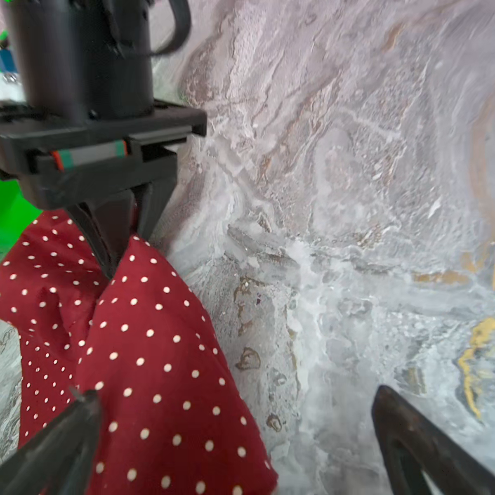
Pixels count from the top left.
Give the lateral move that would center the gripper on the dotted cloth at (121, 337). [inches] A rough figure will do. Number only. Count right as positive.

-2

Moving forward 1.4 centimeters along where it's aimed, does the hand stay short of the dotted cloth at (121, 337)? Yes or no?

Yes

